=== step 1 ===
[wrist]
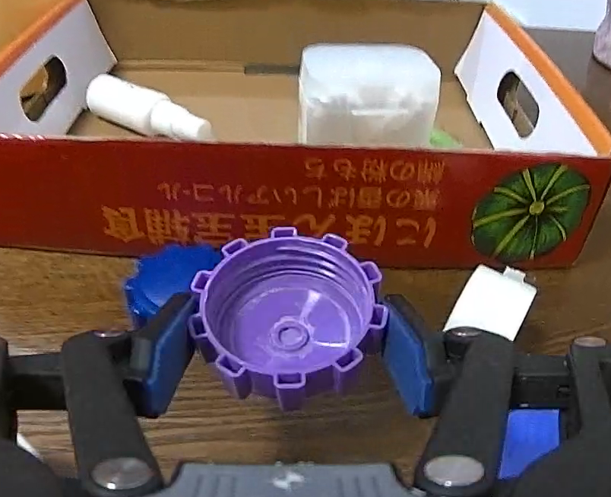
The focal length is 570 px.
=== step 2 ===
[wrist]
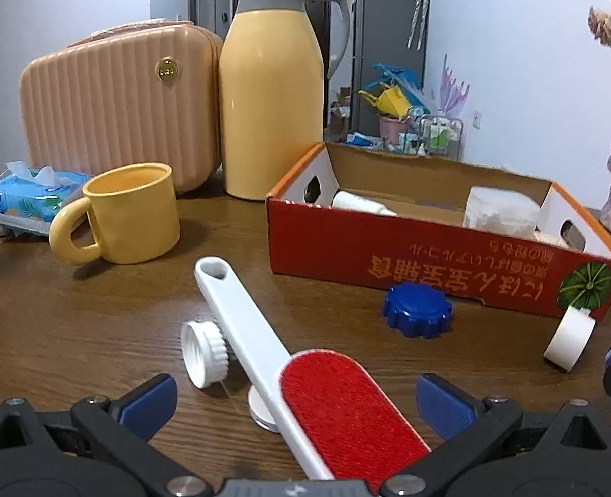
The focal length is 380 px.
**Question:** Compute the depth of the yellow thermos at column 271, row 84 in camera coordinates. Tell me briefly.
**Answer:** About 0.432 m from the camera.

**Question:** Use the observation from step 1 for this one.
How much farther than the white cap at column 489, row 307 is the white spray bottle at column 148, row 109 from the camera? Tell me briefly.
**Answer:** Roughly 0.138 m.

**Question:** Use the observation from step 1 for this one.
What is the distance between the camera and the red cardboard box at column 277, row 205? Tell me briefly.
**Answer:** 0.251 m.

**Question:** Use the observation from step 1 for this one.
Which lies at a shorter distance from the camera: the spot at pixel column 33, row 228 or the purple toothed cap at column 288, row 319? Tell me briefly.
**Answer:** It's the purple toothed cap at column 288, row 319.

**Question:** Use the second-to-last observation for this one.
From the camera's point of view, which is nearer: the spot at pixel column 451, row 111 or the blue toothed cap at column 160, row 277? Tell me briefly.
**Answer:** It looks like the blue toothed cap at column 160, row 277 is nearer.

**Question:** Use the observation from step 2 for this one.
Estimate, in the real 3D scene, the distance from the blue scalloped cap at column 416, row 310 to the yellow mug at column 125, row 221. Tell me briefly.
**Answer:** The distance is about 0.273 m.

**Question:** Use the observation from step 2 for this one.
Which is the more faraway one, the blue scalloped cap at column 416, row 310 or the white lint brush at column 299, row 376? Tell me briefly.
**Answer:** I'd go with the blue scalloped cap.

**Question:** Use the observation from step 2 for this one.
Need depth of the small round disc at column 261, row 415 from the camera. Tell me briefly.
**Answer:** 0.196 m, roughly.

